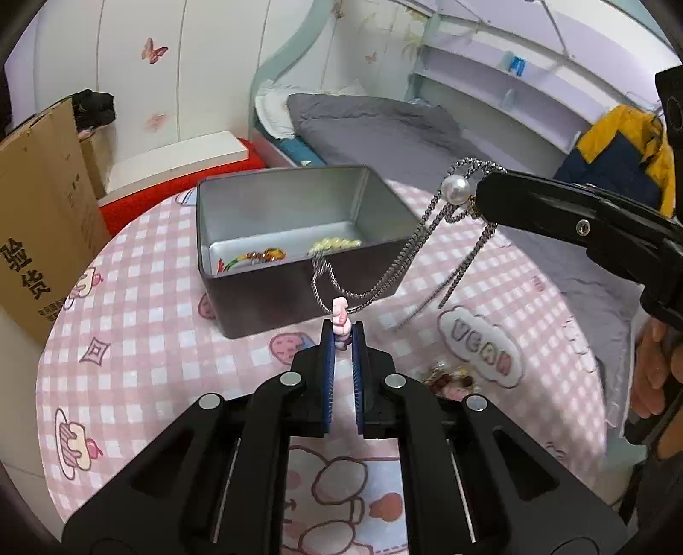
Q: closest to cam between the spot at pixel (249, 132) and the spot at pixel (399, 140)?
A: spot at pixel (399, 140)
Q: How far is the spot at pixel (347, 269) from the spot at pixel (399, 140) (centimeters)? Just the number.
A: 104.1
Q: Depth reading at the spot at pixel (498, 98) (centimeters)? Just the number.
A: 112.9
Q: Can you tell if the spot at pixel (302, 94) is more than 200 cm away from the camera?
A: Nope
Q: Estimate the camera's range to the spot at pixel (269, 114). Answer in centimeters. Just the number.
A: 104.5
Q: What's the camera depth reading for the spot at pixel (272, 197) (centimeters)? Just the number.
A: 20.2
